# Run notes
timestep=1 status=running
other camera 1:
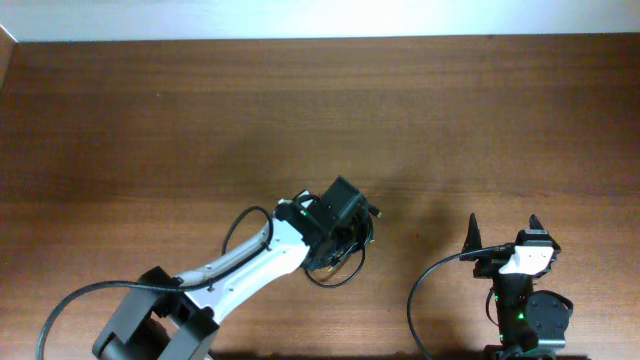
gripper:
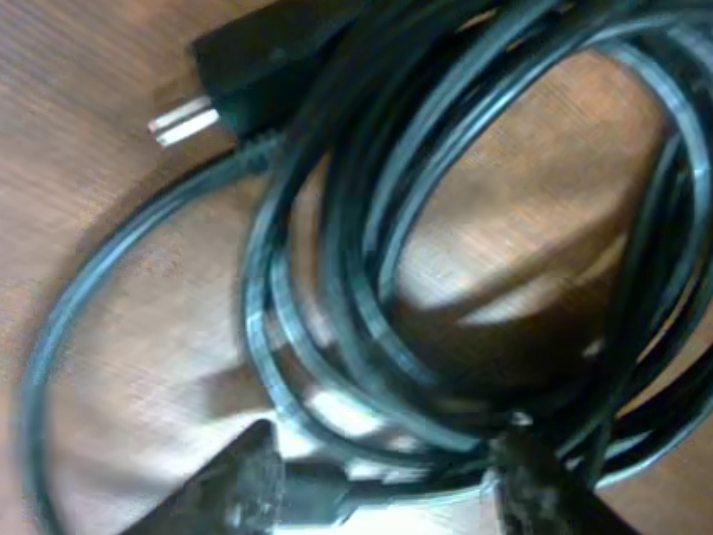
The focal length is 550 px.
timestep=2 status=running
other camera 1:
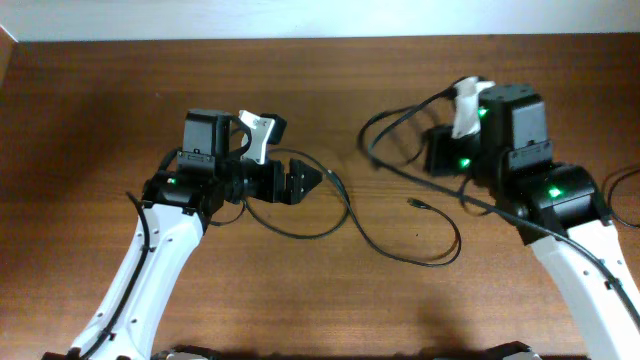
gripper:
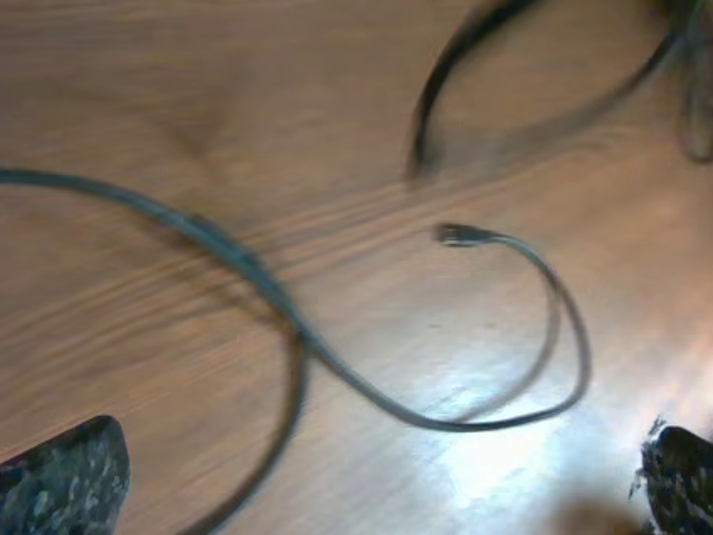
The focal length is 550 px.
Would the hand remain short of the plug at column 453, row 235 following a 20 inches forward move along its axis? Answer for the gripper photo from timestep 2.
no

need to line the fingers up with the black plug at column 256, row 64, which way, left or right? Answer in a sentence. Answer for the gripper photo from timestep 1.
To bring the tool in line with the black plug at column 256, row 64, nudge it left.

